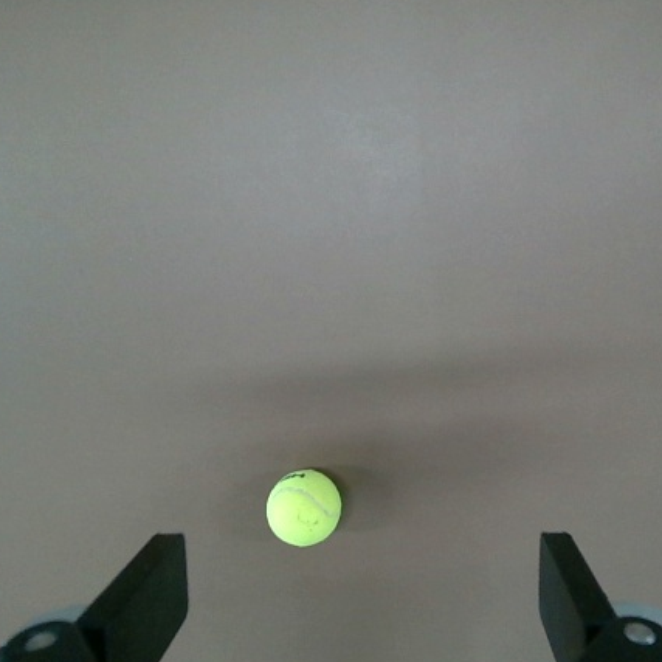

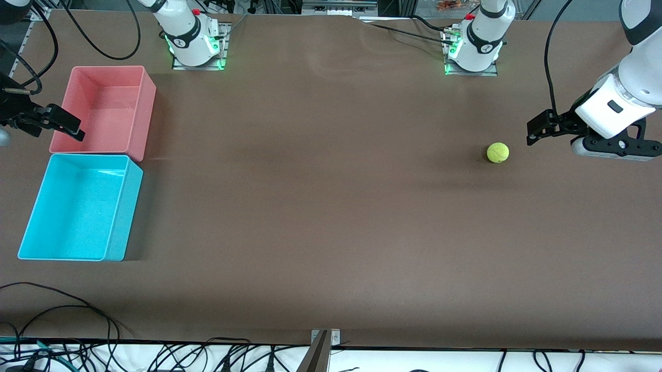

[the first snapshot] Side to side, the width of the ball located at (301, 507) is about 2.8 in.
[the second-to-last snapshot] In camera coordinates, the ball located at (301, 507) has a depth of 22.0 in.
